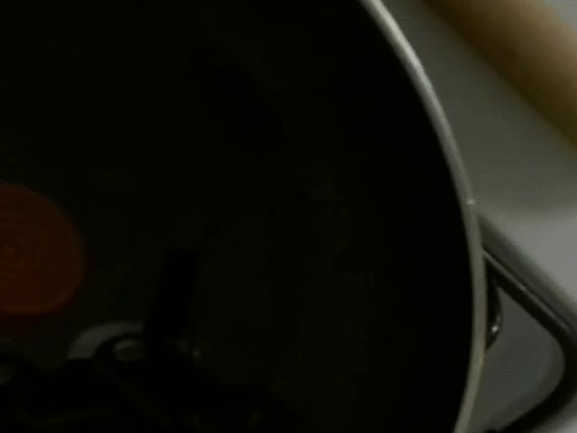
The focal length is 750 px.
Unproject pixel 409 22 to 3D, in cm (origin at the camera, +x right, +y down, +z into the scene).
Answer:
(3.5, -5.6, 21.7)

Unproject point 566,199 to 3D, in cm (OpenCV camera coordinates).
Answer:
(8.7, -0.5, 23.8)

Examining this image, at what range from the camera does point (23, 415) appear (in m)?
0.103

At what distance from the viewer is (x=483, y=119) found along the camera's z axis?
0.229 m

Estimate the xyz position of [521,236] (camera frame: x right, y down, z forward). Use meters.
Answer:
(0.075, 0.006, 0.245)

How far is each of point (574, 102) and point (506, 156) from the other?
28 mm

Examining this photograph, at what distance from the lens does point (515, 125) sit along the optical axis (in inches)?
8.99

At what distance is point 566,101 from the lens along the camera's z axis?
0.212 m

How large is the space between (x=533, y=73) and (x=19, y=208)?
16.1 centimetres

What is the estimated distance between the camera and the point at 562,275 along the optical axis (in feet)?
0.821

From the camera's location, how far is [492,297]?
0.255m

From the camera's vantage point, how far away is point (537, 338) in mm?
266

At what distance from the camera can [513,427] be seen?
280 mm

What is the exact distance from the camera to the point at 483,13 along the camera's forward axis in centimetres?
20.6

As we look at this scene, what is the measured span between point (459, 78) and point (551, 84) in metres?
0.026
